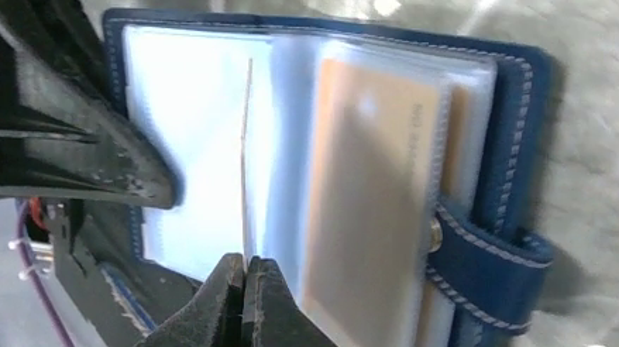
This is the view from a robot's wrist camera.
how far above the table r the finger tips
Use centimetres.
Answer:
5.4
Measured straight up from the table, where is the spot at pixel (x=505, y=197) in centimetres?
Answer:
0.0
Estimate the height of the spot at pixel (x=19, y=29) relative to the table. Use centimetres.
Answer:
7.2
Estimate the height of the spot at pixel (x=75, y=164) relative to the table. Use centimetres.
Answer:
5.5
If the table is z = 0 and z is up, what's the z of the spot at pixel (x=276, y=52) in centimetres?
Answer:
1.9
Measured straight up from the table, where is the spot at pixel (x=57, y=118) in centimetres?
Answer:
6.0
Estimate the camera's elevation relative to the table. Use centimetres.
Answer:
13.4
